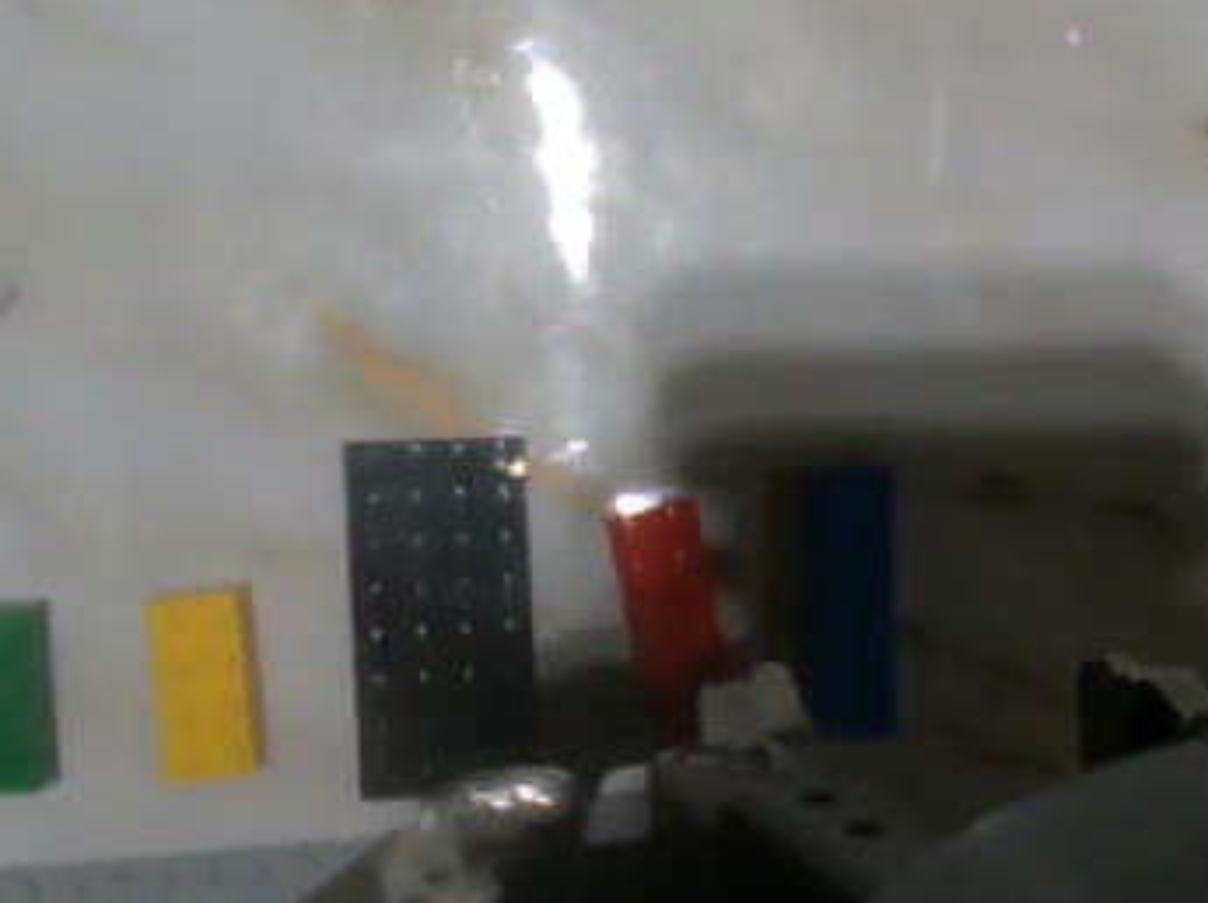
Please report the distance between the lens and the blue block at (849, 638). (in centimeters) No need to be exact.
28 centimeters.

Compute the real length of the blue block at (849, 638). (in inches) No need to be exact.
2 inches.

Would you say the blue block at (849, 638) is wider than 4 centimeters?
No.

